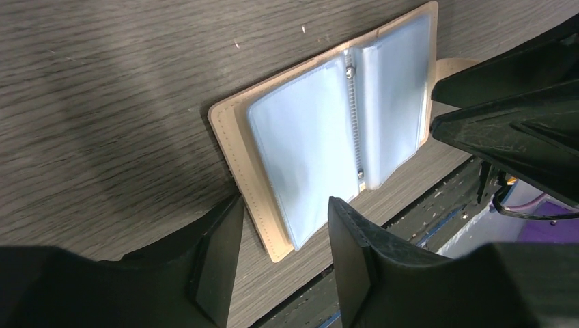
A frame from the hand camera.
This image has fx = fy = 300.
What's the depth to the surface at (258, 153)? Roughly is fine. Tell me briefly.
Answer: Somewhere near 14 cm.
What's the depth to the surface at (145, 200)? Roughly is fine. Tell me briefly.
Answer: Somewhere near 12 cm.
What's the depth to the surface at (287, 281)? Roughly is fine. Tell me briefly.
Answer: Somewhere near 21 cm.
